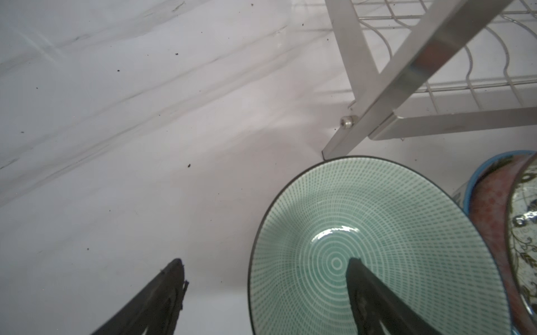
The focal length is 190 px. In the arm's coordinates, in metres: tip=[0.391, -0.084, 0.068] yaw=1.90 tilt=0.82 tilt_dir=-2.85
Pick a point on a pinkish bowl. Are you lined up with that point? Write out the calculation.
Pinkish bowl: pixel (487, 220)
Going straight down, the gripper lands at: (264, 271)
Offset right in the picture ≈ 0.125 m
Offset up in the picture ≈ 0.022 m
Picture right, in the arm's axes = (cos(yaw), sin(yaw)) = (cos(1.90), sin(1.90)) = (-0.323, 0.946)
Picture up, in the arm's axes = (-sin(yaw), cos(yaw)) = (-0.946, -0.323)
Move = offset right · picture right + offset up · picture up = 0.125 · (-0.323, 0.946) + 0.022 · (-0.946, -0.323) = (-0.061, 0.111) m
Goal = tip + move = (0.391, -0.084) + (-0.061, 0.111) = (0.330, 0.027) m
Distance to move = √((-0.061)² + 0.111²) = 0.127 m
Lined up (within 0.02 m)? 0.127 ≥ 0.02, so no
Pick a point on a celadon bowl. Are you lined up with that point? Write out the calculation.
Celadon bowl: pixel (378, 220)
Going straight down, the gripper lands at: (264, 271)
Offset right in the picture ≈ 0.082 m
Offset up in the picture ≈ 0.024 m
Picture right, in the arm's axes = (cos(yaw), sin(yaw)) = (cos(1.90), sin(1.90)) = (-0.323, 0.946)
Picture up, in the arm's axes = (-sin(yaw), cos(yaw)) = (-0.946, -0.323)
Move = offset right · picture right + offset up · picture up = 0.082 · (-0.323, 0.946) + 0.024 · (-0.946, -0.323) = (-0.049, 0.070) m
Goal = tip + move = (0.391, -0.084) + (-0.049, 0.070) = (0.342, -0.014) m
Distance to move = √((-0.049)² + 0.070²) = 0.085 m
Lined up (within 0.02 m)? 0.085 ≥ 0.02, so no
